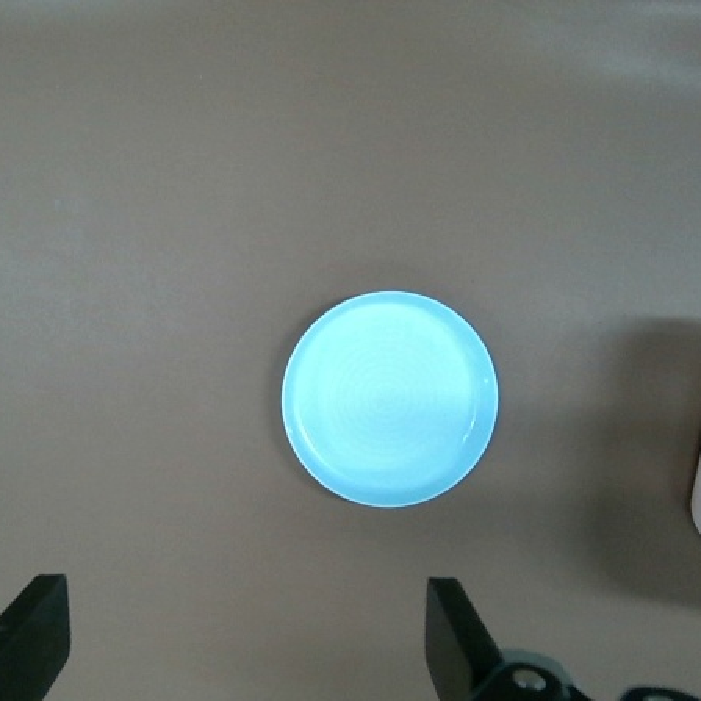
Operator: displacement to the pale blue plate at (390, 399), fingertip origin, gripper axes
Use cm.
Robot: Right: 10.2 centimeters, up: 1.4 centimeters, forward: 37.2 centimeters.
